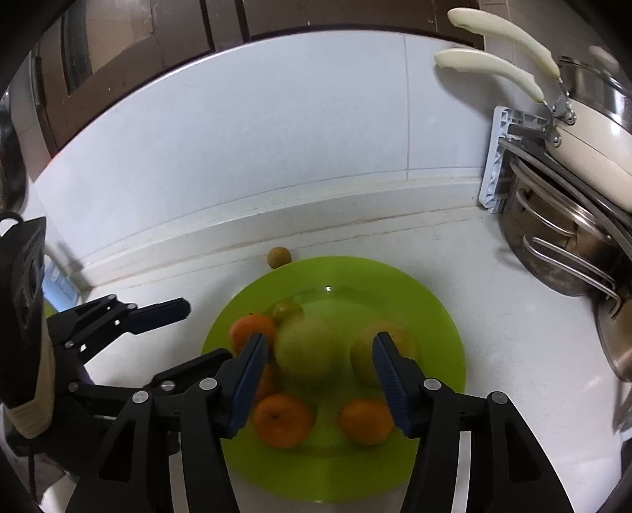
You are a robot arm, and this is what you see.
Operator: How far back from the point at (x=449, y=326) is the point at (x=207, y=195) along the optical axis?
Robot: 9.7cm
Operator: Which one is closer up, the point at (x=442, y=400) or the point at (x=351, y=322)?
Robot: the point at (x=442, y=400)
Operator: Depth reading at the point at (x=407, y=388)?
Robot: 7.6cm
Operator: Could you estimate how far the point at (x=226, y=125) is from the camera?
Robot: 21.6cm
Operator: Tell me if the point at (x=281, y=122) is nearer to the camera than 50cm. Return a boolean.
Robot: true
